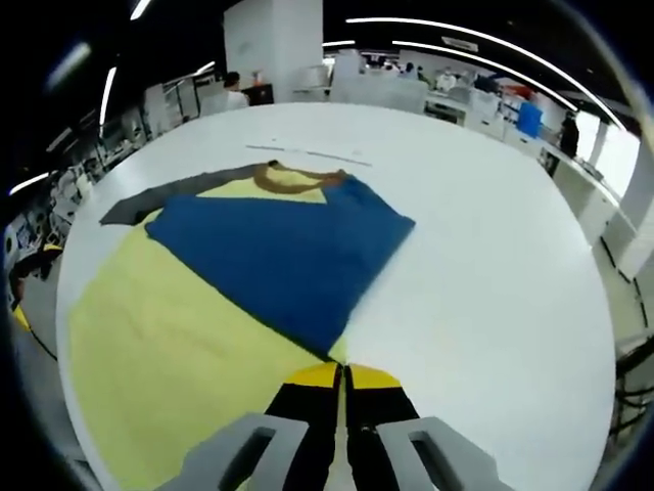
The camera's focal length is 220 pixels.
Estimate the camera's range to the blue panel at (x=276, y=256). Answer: 17.6cm.
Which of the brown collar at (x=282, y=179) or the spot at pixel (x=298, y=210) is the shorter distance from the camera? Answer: That would be the spot at pixel (x=298, y=210).
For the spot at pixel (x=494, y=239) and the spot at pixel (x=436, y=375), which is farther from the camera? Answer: The more distant is the spot at pixel (x=494, y=239).
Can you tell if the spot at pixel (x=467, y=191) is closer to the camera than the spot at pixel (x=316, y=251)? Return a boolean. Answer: False
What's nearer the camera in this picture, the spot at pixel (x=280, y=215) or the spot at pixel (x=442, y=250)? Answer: Closer: the spot at pixel (x=442, y=250)
